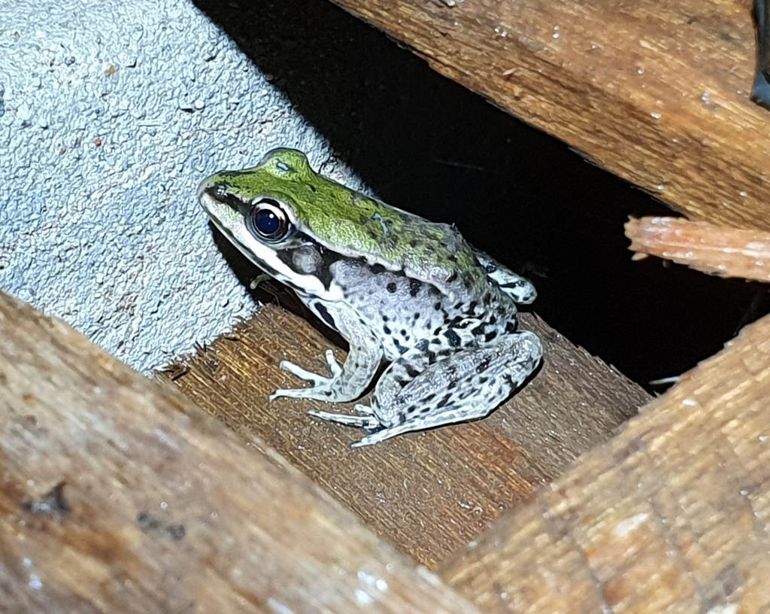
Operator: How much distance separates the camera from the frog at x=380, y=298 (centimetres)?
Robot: 22.4 cm
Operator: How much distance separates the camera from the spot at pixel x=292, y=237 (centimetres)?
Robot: 21.5 cm
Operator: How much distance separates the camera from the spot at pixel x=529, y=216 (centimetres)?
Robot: 25.7 cm
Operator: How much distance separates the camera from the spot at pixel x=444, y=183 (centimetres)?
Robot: 24.9 cm
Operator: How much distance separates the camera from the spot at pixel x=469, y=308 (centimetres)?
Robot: 22.4 cm
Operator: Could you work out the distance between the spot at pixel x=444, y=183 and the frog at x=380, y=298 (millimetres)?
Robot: 37 mm
